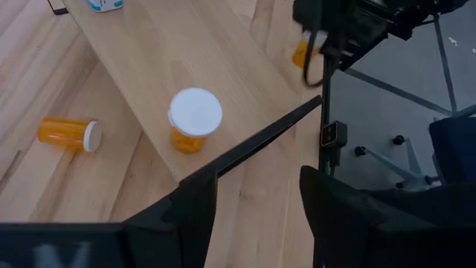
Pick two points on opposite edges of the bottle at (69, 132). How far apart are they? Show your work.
True size: about 3.9 cm
Opposite edges: (67, 147), (71, 120)
Size in pixels = sqrt((71 - 67)^2 + (147 - 120)^2) = 27 px
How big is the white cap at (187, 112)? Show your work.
True size: about 4.6 cm
Opposite edges: (168, 112), (222, 112)
Size in pixels = 222 - 168 = 54 px
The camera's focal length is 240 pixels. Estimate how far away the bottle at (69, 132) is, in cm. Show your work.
Distance = focal length * true size / size in pixels = 240 * 3.9 / 27 = 34.7 cm
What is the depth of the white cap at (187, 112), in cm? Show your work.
Distance = focal length * true size / size in pixels = 240 * 4.6 / 54 = 20.4 cm
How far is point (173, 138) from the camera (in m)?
0.242
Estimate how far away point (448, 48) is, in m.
2.371
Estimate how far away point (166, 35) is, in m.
0.306
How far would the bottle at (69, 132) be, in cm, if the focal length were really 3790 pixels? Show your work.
Distance = focal length * true size / size in pixels = 3790 * 3.9 / 27 = 547.4 cm
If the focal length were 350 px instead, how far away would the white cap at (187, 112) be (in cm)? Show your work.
Distance = focal length * true size / size in pixels = 350 * 4.6 / 54 = 29.8 cm
